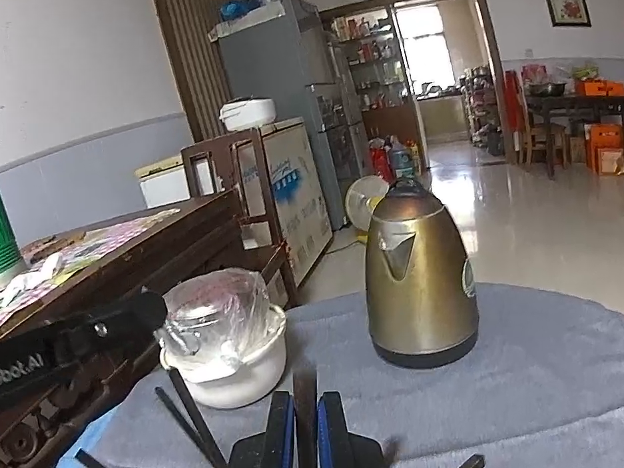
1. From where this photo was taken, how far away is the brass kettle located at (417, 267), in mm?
about 467 millimetres
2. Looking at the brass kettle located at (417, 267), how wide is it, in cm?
about 13.6 centimetres
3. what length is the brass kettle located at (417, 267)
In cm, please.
about 23.9 centimetres
